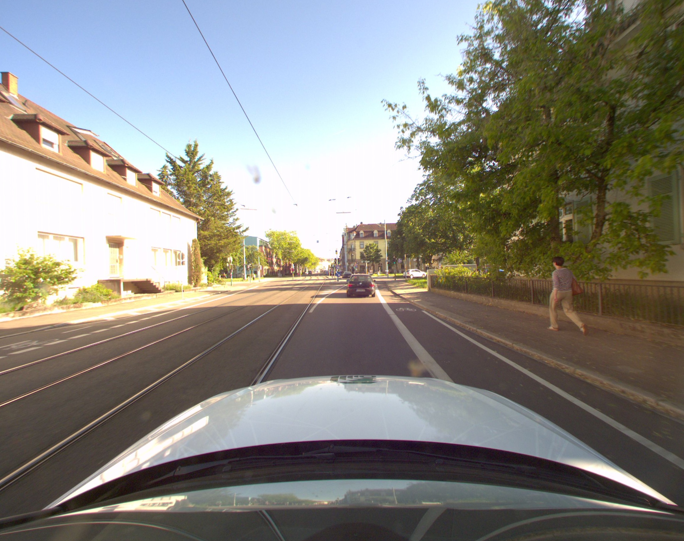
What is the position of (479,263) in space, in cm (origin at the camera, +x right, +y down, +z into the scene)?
(586, -28, 1168)

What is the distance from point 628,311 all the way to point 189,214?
31.4m

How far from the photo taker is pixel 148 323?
955 cm

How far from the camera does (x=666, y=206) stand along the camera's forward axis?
21.8ft

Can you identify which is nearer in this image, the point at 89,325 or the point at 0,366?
the point at 0,366

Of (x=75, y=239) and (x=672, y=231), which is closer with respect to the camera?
(x=672, y=231)

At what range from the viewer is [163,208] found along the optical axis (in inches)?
972

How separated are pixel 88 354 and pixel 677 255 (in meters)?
13.4

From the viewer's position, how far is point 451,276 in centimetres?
1441

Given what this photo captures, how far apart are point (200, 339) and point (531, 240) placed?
30.8 feet

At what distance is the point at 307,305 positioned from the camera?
12.9m

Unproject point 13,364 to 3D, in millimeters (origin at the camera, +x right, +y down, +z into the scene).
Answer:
(-6090, 1721, 5406)

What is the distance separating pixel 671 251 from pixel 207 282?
37344 millimetres

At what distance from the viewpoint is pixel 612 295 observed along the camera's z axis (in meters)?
6.94

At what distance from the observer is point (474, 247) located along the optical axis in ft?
39.1

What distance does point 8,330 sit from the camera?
976 centimetres

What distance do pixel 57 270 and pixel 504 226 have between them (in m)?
18.7

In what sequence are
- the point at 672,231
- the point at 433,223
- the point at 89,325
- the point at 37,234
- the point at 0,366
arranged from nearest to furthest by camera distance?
the point at 0,366, the point at 672,231, the point at 89,325, the point at 37,234, the point at 433,223

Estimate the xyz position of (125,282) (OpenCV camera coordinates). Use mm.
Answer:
(-15023, 831, 19958)

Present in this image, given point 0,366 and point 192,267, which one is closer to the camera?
point 0,366

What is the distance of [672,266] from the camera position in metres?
6.63

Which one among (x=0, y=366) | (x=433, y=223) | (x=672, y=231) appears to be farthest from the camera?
(x=433, y=223)

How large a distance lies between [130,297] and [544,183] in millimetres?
22923
